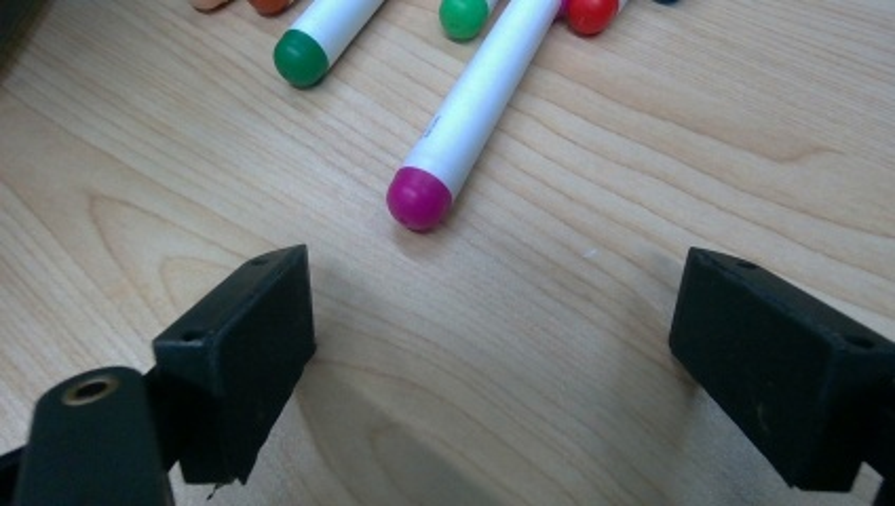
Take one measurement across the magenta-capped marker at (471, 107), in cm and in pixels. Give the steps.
Physical size ≈ 1.4 cm
Edges: (448, 95), (496, 121)
Apparent size = sqrt((496 - 448)^2 + (121 - 95)^2) = 55 px
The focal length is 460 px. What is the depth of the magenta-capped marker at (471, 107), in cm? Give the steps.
Depth = focal length * physical size / apparent size = 460 * 1.4 / 55 = 11.7 cm
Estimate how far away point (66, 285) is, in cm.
11.0
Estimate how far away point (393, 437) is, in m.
0.094
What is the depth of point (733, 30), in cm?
15.1
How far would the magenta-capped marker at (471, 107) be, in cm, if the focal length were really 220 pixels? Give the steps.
Depth = focal length * physical size / apparent size = 220 * 1.4 / 55 = 5.6 cm
